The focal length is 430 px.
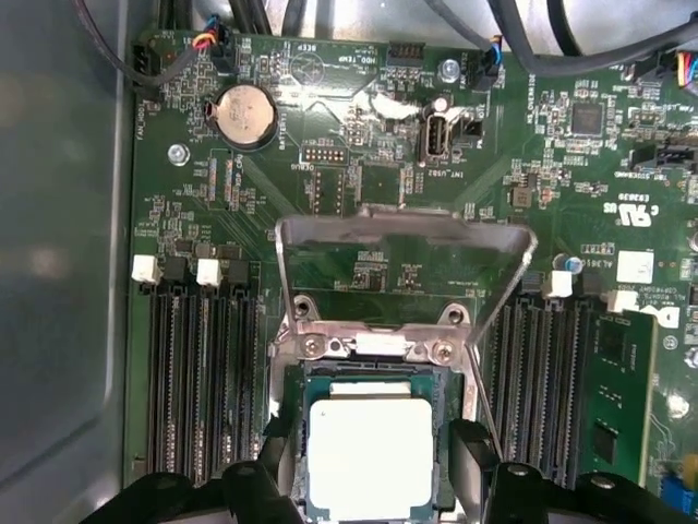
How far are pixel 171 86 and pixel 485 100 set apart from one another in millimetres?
113

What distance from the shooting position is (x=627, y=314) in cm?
13.8

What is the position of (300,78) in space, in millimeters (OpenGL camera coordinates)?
(-17, 68, -155)

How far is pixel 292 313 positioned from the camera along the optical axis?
0.157 metres

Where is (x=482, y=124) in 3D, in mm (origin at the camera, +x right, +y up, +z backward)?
(48, 51, -154)

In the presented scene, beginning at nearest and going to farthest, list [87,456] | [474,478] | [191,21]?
1. [474,478]
2. [87,456]
3. [191,21]

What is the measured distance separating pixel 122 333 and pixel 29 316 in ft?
0.150

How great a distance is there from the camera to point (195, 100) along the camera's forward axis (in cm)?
15.4

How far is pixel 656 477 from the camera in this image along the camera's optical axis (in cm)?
16.4

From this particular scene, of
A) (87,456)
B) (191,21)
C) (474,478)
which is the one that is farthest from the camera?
(191,21)

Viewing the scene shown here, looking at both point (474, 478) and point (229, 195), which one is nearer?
point (474, 478)

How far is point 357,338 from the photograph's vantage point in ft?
0.497

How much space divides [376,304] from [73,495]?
0.378ft

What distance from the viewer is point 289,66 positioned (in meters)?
0.154

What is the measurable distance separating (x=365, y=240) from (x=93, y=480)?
124 mm

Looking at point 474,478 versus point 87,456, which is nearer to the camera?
point 474,478

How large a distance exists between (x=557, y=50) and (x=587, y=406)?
0.135 metres

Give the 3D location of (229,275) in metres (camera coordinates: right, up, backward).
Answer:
(-0.039, -0.002, -0.142)

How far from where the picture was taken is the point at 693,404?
0.534 ft

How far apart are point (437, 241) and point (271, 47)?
0.092m

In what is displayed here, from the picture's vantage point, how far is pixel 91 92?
131mm

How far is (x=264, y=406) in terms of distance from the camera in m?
0.158
